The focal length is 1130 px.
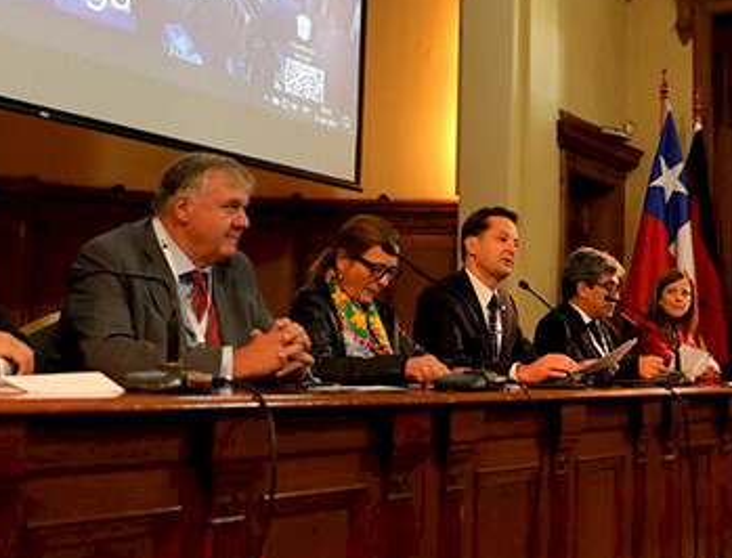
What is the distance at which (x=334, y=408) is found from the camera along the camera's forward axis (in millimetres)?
1871

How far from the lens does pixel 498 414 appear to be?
233cm

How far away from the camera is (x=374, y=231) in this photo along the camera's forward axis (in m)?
3.06

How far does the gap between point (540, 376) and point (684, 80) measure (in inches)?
197

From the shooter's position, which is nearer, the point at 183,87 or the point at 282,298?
the point at 183,87

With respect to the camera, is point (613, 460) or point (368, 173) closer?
point (613, 460)

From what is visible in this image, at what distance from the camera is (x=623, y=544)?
2.83 metres

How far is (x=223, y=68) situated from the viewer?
13.9 ft

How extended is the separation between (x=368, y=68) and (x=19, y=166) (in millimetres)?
2425

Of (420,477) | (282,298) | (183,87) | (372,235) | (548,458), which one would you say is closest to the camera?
(420,477)

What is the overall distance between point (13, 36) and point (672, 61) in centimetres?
503

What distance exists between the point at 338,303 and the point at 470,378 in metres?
0.82

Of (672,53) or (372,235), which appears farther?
(672,53)

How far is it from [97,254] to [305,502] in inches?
30.3

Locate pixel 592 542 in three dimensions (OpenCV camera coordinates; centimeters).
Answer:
(54, 63, 270)

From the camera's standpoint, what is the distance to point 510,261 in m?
3.45

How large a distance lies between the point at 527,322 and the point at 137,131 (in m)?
3.08

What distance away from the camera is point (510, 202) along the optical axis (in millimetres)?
6071

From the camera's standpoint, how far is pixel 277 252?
615 centimetres

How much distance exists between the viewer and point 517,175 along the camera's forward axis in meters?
6.15

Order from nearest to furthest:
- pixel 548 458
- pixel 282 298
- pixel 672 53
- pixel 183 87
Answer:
pixel 548 458
pixel 183 87
pixel 282 298
pixel 672 53

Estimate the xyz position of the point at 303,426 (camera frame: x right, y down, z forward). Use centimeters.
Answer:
(-10, 24, 184)

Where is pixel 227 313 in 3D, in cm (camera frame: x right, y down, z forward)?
(-31, 8, 254)
